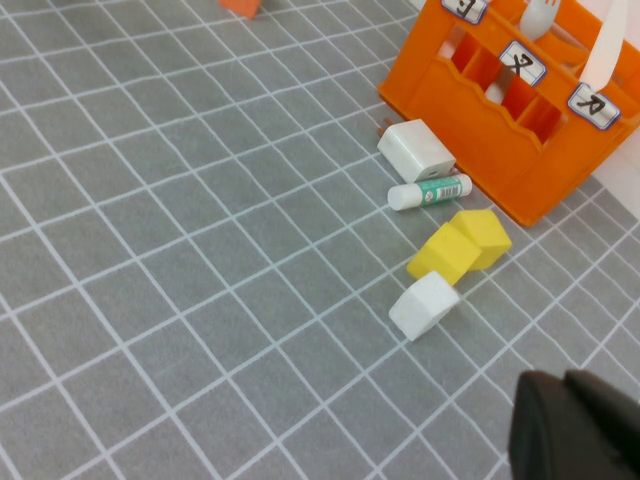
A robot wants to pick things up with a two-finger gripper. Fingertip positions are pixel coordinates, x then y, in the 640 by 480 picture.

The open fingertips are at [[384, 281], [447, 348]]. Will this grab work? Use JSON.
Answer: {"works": true}

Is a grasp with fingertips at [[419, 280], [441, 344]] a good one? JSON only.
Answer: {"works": true}

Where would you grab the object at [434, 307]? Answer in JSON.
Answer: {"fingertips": [[391, 288], [441, 341]]}

